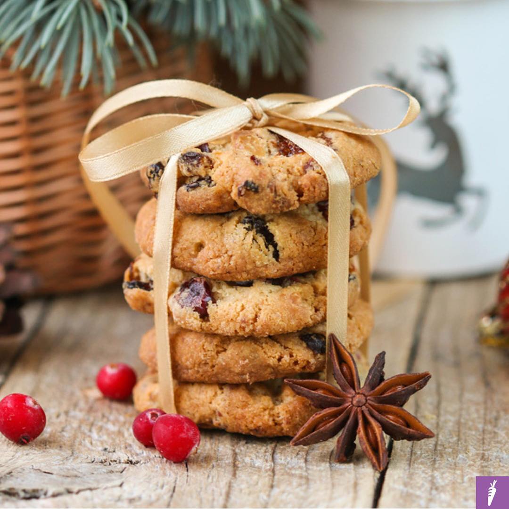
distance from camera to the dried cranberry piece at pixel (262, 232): 11.1 inches
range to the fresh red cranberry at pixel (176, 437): 11.0 inches
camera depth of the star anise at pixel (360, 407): 11.2 inches
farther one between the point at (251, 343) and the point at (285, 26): The point at (285, 26)
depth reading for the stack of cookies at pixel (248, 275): 11.1 inches
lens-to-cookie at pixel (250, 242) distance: 11.0 inches
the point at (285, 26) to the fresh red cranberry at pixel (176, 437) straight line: 5.8 inches
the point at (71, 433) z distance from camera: 11.9 inches
